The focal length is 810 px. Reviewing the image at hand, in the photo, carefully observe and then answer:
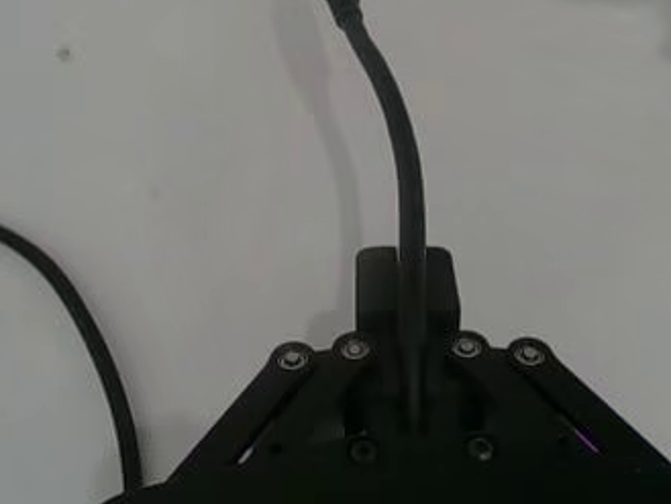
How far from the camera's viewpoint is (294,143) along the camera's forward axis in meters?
0.234

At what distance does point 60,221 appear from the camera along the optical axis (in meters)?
0.239

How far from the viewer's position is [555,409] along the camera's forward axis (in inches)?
5.44

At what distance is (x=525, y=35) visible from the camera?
0.232m

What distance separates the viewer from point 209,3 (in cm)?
25.6

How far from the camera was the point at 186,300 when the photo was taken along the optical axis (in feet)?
0.737

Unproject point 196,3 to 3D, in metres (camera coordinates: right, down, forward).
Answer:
(-0.044, -0.080, 0.257)

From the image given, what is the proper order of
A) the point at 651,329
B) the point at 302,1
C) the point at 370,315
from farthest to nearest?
the point at 302,1, the point at 651,329, the point at 370,315

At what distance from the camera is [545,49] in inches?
9.04

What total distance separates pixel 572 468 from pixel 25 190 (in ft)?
0.625

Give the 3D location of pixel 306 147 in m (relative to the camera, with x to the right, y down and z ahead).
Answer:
(-0.008, -0.030, 0.233)

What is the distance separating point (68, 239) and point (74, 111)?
43 millimetres

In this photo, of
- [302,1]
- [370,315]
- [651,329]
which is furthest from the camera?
[302,1]

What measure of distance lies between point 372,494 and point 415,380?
4.1cm

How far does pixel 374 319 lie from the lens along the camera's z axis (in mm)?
156

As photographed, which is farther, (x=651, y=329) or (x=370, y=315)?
(x=651, y=329)

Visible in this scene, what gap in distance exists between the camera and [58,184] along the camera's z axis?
0.800 ft

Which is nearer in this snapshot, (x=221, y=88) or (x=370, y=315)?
(x=370, y=315)

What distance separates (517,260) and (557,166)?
3.0 cm

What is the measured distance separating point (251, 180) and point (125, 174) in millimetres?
39

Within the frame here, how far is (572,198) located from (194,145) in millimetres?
110

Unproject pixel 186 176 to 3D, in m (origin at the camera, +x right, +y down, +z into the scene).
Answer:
(-0.043, -0.022, 0.237)

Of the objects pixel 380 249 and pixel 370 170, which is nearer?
pixel 380 249
